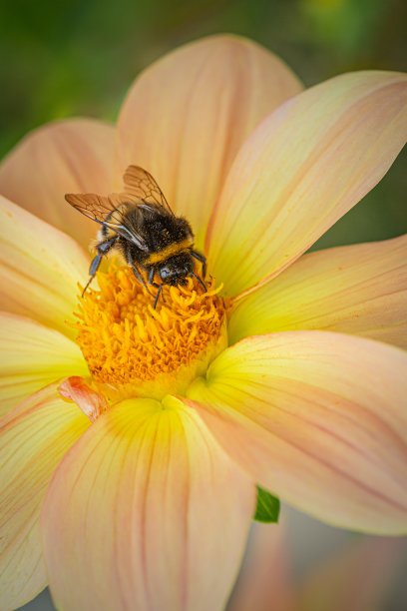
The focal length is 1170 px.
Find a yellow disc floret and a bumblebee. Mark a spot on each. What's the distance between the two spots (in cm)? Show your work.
Yellow disc floret: pixel (147, 329), depth ≈ 14.4 cm
Bumblebee: pixel (142, 233), depth ≈ 14.6 cm
Gap in the image plane ≈ 1.2 cm
Depth gap = 14.6 − 14.4 = 0.2 cm
Straight-line distance = √(gap in the image plane² + depth gap²) = √(1.2² + 0.2²) = 1.2 cm
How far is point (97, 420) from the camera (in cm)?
13.7
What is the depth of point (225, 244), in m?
0.154
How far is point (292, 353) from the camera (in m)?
0.135
